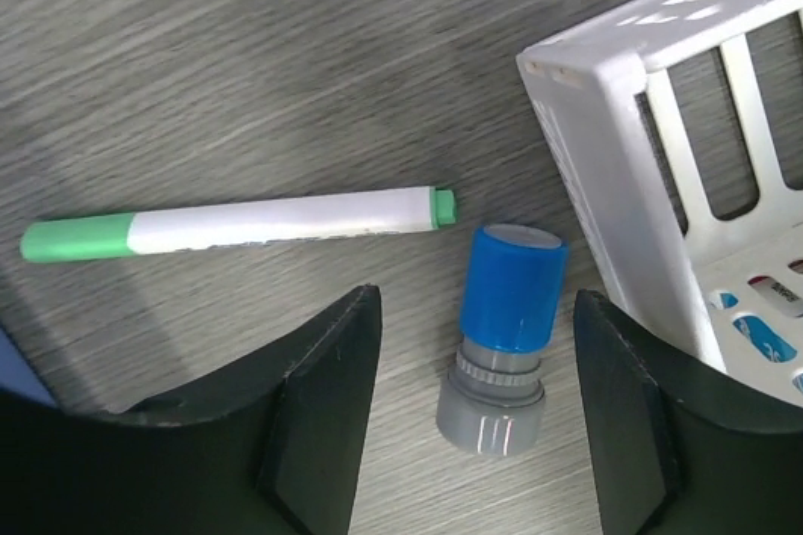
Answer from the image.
Operator: Relative to my fingertips, how far to the side is the white rack basket at pixel 585,76?
Robot: right by 2 cm
Operator: can u tell if the green-tipped white pen at pixel 418,207 is left or right of gripper
(1) right
(2) left
Robot: (2)
Operator: how far away is the white rack basket at pixel 585,76 from the camera in this shot
(1) 9 cm
(2) 6 cm
Robot: (1)
